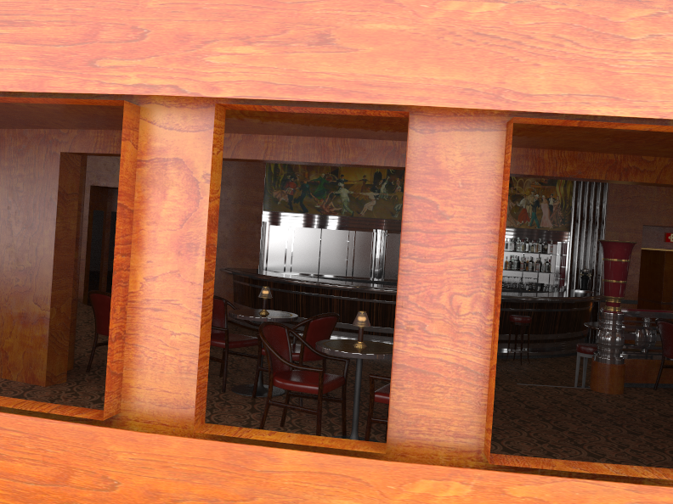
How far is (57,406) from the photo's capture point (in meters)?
3.55

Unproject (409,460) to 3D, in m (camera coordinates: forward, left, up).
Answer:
(3.34, -0.32, -0.91)

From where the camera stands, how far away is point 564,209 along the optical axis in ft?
50.8

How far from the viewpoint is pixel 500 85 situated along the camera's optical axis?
3057 mm

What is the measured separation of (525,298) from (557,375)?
1605 millimetres

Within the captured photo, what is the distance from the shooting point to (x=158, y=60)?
10.6 ft

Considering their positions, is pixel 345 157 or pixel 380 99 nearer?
pixel 380 99

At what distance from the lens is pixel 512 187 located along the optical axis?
15402mm

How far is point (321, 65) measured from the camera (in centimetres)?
312

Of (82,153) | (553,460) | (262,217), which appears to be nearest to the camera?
(553,460)

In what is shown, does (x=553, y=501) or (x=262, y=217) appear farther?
(x=262, y=217)

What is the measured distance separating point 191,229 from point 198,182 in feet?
0.71

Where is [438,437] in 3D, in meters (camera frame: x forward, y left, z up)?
(3.32, -0.45, -0.81)

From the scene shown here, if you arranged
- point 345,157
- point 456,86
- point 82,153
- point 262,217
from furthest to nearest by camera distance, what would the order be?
point 262,217
point 82,153
point 345,157
point 456,86

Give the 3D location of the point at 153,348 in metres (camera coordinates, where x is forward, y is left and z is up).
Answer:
(3.48, 0.85, -0.45)

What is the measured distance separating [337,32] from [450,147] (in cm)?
69

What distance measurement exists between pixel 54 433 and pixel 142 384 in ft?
1.41

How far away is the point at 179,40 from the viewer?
3205 mm

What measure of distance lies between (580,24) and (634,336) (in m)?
6.39

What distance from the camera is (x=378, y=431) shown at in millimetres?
5880

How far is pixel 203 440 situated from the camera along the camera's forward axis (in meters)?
3.23

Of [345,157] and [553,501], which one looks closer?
[553,501]

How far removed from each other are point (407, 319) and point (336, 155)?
8.95 ft
